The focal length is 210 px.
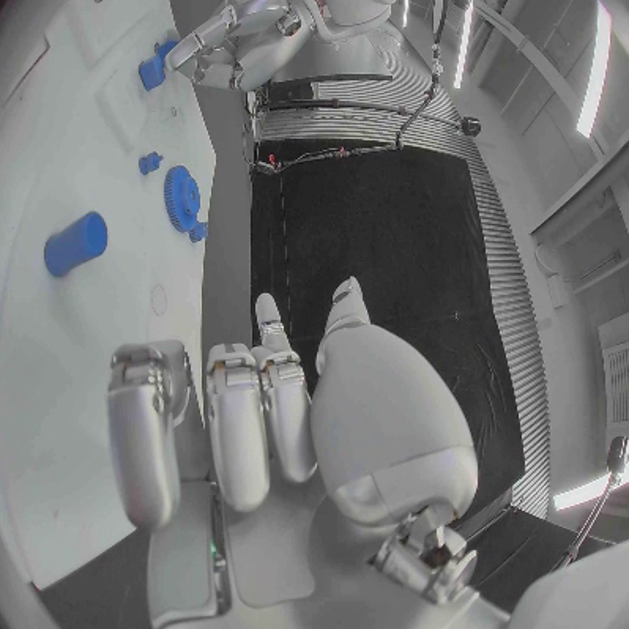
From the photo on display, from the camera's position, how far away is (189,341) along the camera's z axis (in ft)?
0.74

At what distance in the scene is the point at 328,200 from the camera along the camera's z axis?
0.89 metres

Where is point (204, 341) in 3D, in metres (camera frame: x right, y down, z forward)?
(-0.154, 0.029, 0.275)

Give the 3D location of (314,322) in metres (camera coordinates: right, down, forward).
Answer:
(0.000, 0.025, 0.838)

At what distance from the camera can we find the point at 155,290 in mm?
164

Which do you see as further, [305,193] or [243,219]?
[305,193]

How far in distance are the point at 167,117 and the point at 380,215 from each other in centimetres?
87.7

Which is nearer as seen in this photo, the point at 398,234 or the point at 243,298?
the point at 243,298

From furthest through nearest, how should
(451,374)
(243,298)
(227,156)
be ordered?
(451,374) → (243,298) → (227,156)

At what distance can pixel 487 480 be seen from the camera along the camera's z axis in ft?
2.33

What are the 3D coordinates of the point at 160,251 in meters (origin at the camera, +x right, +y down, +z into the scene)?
(-0.150, -0.049, 0.173)

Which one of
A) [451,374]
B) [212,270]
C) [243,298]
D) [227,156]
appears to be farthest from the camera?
[451,374]

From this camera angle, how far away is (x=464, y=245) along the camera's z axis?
2.911 feet

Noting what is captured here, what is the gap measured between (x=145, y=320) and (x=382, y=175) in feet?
3.43

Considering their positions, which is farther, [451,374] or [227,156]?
[451,374]

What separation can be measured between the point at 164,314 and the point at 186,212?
0.09 metres

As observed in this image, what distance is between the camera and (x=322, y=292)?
2.788ft

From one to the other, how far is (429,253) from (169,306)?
0.99 metres

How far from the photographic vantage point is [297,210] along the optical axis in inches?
34.69

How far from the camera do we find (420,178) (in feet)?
3.02

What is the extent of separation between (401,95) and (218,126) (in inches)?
53.72

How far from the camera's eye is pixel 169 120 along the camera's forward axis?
0.554 ft

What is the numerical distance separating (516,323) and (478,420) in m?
0.51
